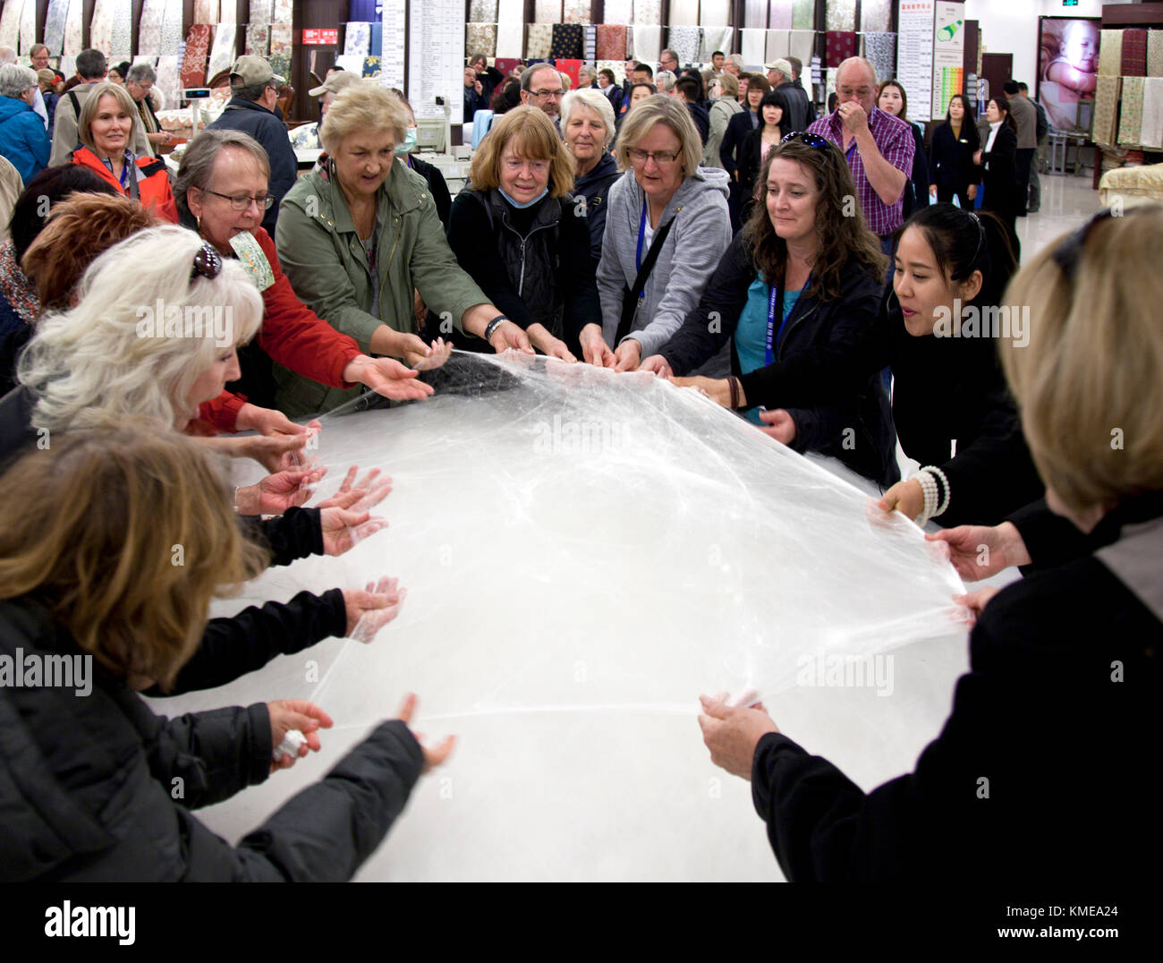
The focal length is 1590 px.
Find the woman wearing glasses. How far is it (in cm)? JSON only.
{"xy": [795, 310], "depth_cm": 375.1}
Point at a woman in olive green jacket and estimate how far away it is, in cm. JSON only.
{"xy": [375, 249], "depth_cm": 403.8}
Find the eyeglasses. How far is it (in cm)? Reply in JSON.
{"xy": [243, 200], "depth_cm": 366.5}
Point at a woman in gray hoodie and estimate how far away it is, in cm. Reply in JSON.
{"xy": [646, 217], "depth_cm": 425.3}
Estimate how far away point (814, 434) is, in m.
3.582
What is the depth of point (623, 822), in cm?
261.6
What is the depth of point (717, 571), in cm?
295.8
